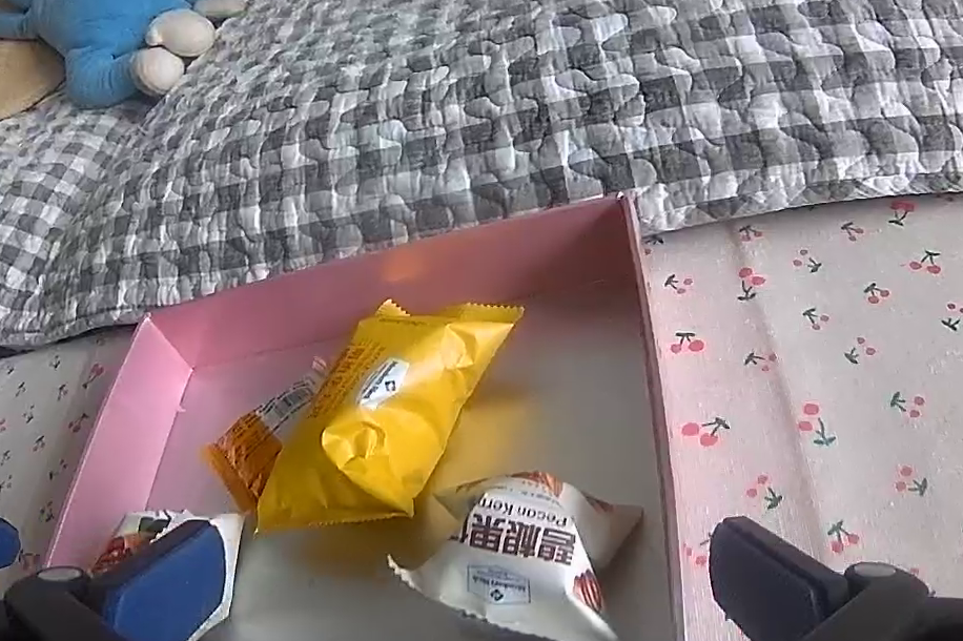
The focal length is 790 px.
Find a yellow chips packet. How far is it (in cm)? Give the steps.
Position in the image: (370, 439)
Edges: (324, 382), (444, 447)
Size in pixels = √((444 - 324)² + (447 - 382)²) = 136 px
Real size ≈ 5.3 cm
Depth = focal length × real size / size in pixels = 790 × 5.3 / 136 = 30.8 cm
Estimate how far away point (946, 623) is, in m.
0.07
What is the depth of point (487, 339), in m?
0.31
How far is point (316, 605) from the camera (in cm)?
28.8
